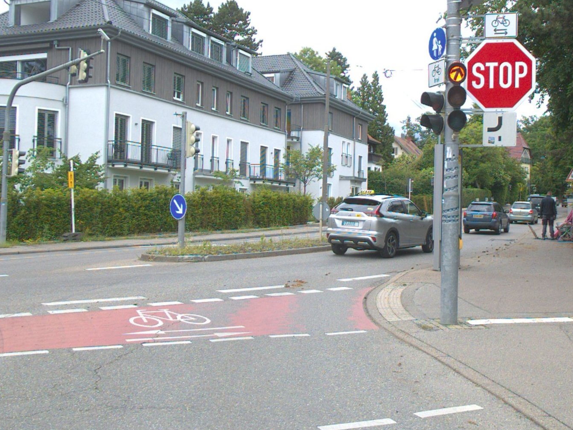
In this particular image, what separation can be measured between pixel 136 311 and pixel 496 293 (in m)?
5.84

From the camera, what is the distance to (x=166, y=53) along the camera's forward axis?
39501 millimetres

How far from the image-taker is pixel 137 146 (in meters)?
38.0

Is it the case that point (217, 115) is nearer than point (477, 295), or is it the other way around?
point (477, 295)

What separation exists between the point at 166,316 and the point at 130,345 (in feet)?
6.55

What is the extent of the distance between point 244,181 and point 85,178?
16386mm

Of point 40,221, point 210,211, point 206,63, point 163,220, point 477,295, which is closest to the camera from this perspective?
point 477,295

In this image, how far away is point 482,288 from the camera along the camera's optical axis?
12.0 m

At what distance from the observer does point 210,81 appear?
44.3m

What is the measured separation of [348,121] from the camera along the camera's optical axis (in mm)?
64419

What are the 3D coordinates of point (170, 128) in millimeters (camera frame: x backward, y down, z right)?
(-40516, -4752, -6700)

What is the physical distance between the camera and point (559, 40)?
1757 centimetres

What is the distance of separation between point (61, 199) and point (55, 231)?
3.92 ft

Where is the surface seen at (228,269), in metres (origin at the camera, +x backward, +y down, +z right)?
(-15.26, 1.13, -1.27)

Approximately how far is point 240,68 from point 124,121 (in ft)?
46.3

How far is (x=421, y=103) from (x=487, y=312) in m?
2.84

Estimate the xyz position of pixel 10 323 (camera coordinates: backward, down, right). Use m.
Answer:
(-8.74, 1.26, -3.36)

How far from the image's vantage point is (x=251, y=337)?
25.8ft

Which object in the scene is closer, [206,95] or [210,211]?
[210,211]

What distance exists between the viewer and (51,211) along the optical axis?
89.9 feet

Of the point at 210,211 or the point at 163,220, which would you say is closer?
the point at 163,220

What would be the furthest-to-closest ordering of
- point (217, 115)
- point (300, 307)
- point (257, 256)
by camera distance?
point (217, 115) > point (257, 256) > point (300, 307)

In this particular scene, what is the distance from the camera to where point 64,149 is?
36.7 m
